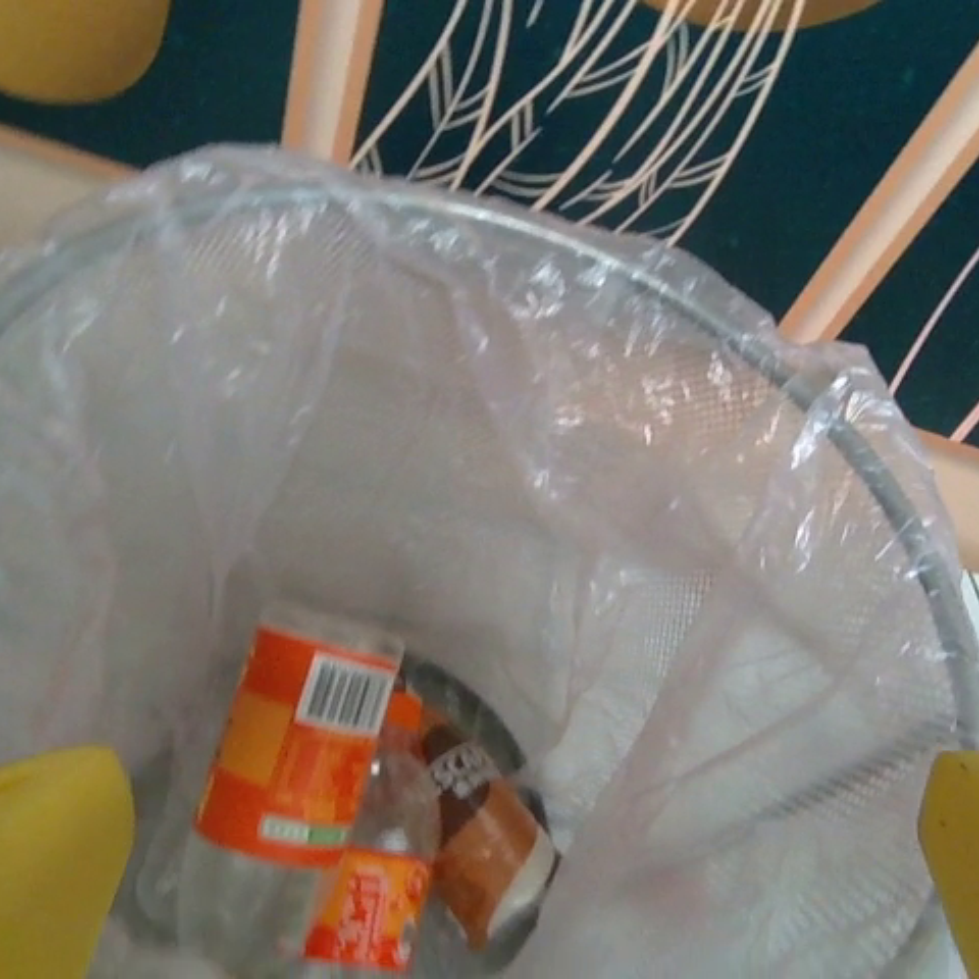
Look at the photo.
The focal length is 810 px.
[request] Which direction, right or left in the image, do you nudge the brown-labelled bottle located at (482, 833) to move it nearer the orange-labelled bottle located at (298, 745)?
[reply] left
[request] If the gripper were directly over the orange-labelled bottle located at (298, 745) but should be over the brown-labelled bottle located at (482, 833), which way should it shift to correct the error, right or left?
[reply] right
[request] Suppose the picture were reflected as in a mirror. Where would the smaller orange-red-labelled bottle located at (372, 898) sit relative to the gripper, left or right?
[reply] right
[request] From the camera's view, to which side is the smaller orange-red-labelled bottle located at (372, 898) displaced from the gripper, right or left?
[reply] left
